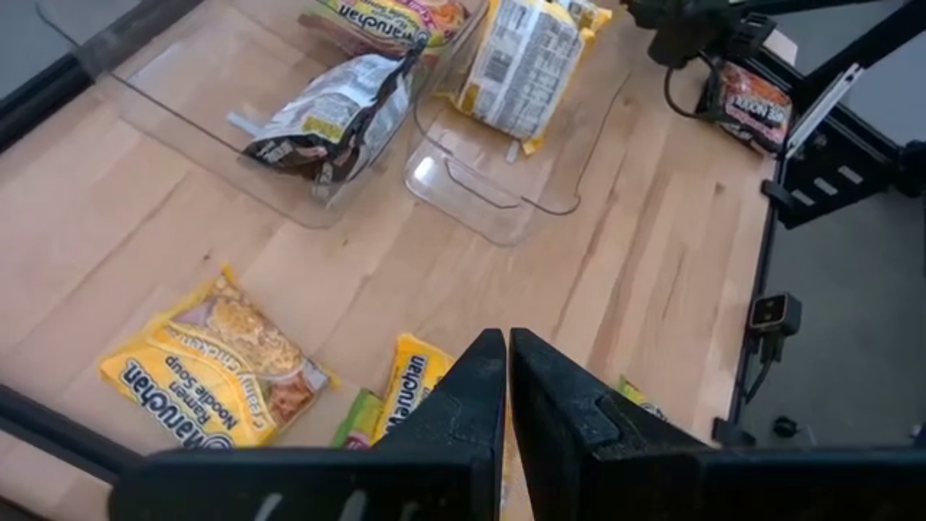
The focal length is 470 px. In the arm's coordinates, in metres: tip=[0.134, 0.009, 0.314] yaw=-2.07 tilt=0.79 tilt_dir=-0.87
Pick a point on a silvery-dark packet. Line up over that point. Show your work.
Silvery-dark packet: at (326, 123)
Going straight down, the gripper lands at: (348, 419)
Offset right in the picture ≈ -0.047 m
Offset up in the picture ≈ 0.216 m
Picture right, in the arm's axes = (cos(yaw), sin(yaw)) = (cos(-2.07), sin(-2.07)) = (-0.479, -0.878)
Picture up, in the arm's axes = (-sin(yaw), cos(yaw)) = (0.878, -0.479)
Move = offset right × picture right + offset up × picture up = -0.047 × (-0.479, -0.878) + 0.216 × (0.878, -0.479) = (0.212, -0.062) m
New position = tip + move = (0.134, 0.009) + (0.212, -0.062) = (0.346, -0.053) m
Length of the move = √(0.212² + (-0.062)²) = 0.221 m
Already lined up (within 0.02 m)? 0.221 ≥ 0.02, so no
